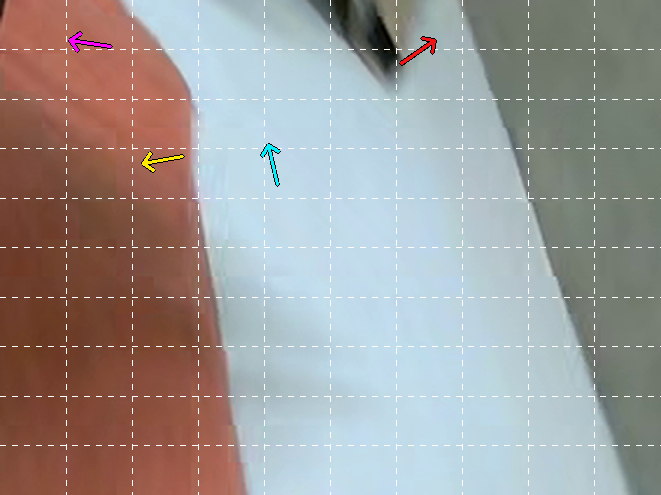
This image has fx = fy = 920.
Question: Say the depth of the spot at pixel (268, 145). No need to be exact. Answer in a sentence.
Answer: The image puts the spot at pixel (268, 145) at a depth of 41 centimetres.

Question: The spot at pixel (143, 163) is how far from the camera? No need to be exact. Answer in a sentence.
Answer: The distance from the camera to the spot at pixel (143, 163) comes out to 32 centimetres.

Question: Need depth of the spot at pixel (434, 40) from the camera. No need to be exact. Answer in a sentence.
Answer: The spot at pixel (434, 40) has a depth from the camera of 70 centimetres.

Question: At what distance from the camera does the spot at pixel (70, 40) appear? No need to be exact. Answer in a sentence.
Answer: Along the camera's viewing axis, the spot at pixel (70, 40) is 31 centimetres out.

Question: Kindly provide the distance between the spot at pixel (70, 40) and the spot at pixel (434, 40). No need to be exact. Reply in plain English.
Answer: Straight-line distance, the spot at pixel (70, 40) to the spot at pixel (434, 40): 43 centimetres.

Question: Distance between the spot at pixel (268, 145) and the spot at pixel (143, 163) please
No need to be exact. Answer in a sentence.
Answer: The real-world distance between the spot at pixel (268, 145) and the spot at pixel (143, 163) is approximately 10 centimetres.

